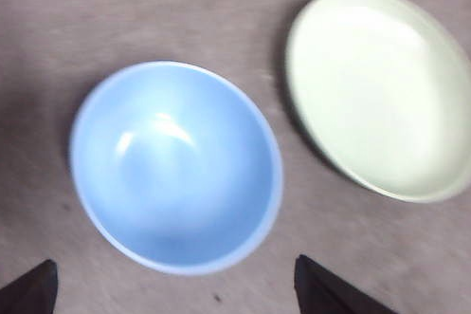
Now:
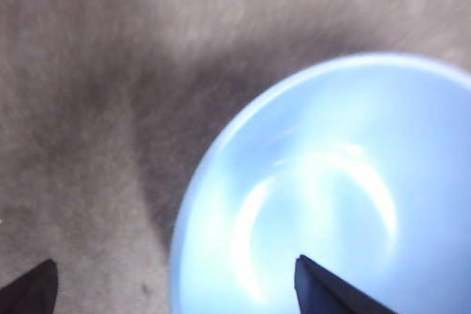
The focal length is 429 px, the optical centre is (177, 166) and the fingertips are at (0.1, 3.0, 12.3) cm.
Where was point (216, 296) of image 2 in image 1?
[106, 199]
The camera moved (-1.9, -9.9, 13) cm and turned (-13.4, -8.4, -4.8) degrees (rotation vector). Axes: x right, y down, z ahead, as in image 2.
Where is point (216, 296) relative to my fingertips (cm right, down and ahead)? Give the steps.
Same point in image 1: (106, 199)
Lens distortion: small
Without the rotation = (106, 199) rotated by (13.4, 8.4, 4.8) degrees = (171, 95)
Disparity in y = 95 - 296 = -201 px
Pixels from centre = 95 - 166 = -71 px
Depth = (focal length * move down - pixels from centre * move ahead) / disparity = (429 * (-9.9) - (-71) * 13) / (-201) = (-4247.1 - (-923)) / (-201) = -3324.1 / (-201) = 16.5 cm
Right of the camera = (x - centre x) * depth / focal length = (216 - 177) * 16.5 / 429 = 1.5 cm
Down from the camera = (y - centre y) * depth / focal length = (296 - 166) * 16.5 / 429 = 5.0 cm
From the fingertips = (right, down, depth) - fingertips = (1.5, 5.0, 16.5) - (0.1, 3.0, 12.3) = (1.4, 2.0, 4.2) cm
Would closing now pinch that exact spot? no
